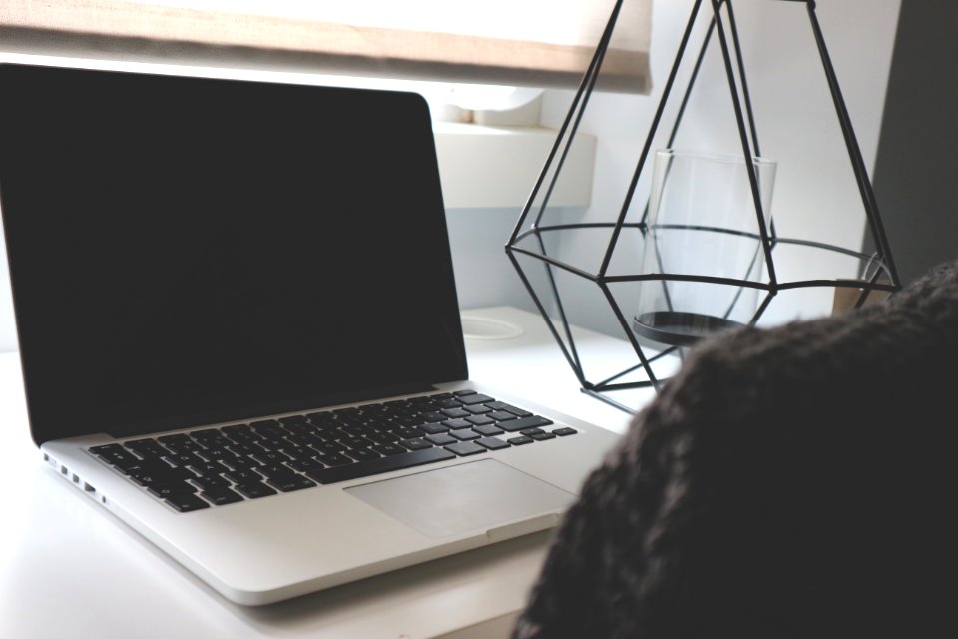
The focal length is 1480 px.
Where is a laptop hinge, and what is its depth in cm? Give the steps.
Position in the image: (267, 411)
Opposite edges: (106, 432), (435, 387)
Span in the image = sqrt((435 - 106)**2 + (432 - 387)**2) = 332 px
Physical span ~ 21.1 cm
Distance = focal length * physical span / span in the image = 1480 * 21.1 / 332 = 94.1 cm
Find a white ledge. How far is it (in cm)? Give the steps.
Position in the image: (507, 166)
Opposite edges: (439, 160), (591, 172)
Span in the image = sqrt((591 - 439)**2 + (172 - 160)**2) = 152 px
Physical span ~ 13.9 cm
Distance = focal length * physical span / span in the image = 1480 * 13.9 / 152 = 135.3 cm
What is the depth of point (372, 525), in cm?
78.8
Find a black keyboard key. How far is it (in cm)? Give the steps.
Position in the image: (380, 466)
Opposite edges: (306, 474), (450, 452)
Span in the image = sqrt((450 - 306)**2 + (474 - 452)**2) = 146 px
Physical span ~ 8.4 cm
Distance = focal length * physical span / span in the image = 1480 * 8.4 / 146 = 85.2 cm
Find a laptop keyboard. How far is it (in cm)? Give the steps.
Position in the image: (321, 446)
Opposite edges: (90, 450), (573, 430)
Span in the image = sqrt((573 - 90)**2 + (450 - 430)**2) = 483 px
Physical span ~ 28.7 cm
Distance = focal length * physical span / span in the image = 1480 * 28.7 / 483 = 87.9 cm
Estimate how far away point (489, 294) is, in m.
1.432
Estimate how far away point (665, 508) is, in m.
0.515
